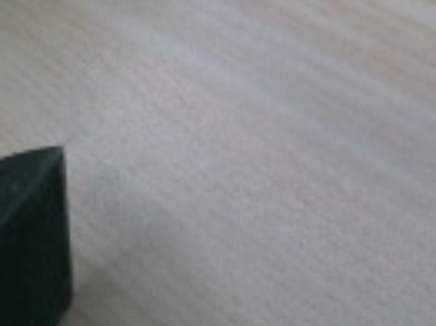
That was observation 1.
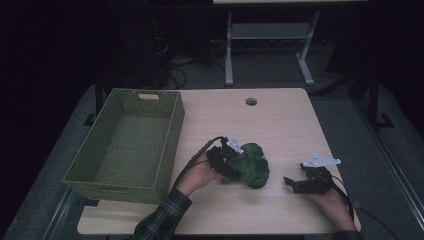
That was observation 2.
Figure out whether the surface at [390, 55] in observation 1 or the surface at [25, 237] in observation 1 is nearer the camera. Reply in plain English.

Of the surface at [25, 237] in observation 1 and the surface at [390, 55] in observation 1, the one in front from the camera's view is the surface at [25, 237] in observation 1.

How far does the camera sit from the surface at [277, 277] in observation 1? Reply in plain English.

From where the picture was taken, the surface at [277, 277] in observation 1 is about 106 mm away.

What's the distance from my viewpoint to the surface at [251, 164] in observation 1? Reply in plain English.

The camera sees the surface at [251, 164] in observation 1 at a depth of 114 mm.

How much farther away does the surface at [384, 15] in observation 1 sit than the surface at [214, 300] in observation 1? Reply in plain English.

The depth gap between the surface at [214, 300] in observation 1 and the farther surface at [384, 15] in observation 1 is 21 mm.

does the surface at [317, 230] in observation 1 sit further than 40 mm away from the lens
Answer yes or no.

yes

